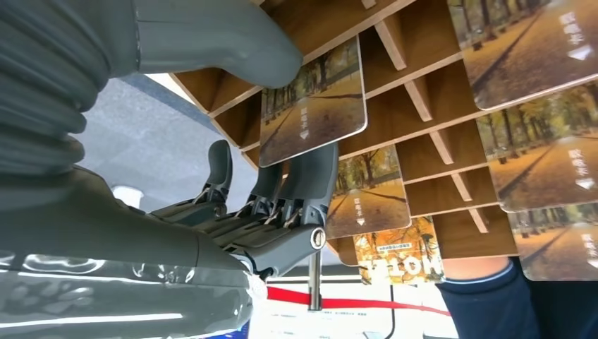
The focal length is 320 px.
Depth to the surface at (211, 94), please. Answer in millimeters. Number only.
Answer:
166
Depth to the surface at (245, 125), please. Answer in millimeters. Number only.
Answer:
192
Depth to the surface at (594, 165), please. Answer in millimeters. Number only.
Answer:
121
